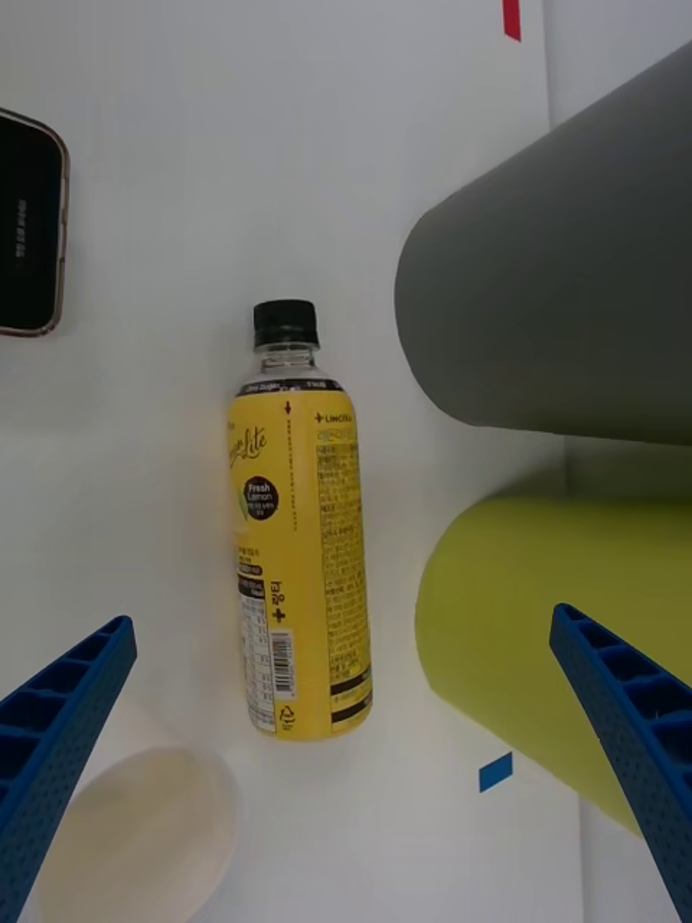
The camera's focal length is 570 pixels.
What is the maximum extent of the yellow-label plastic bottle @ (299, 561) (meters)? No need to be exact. 0.20 meters
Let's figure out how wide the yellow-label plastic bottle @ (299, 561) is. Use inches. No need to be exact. 2 inches
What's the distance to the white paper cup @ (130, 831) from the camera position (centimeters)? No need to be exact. 26 centimeters
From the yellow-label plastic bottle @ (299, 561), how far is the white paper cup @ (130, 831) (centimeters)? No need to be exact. 15 centimeters
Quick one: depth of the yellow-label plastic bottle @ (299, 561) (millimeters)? 251 millimeters
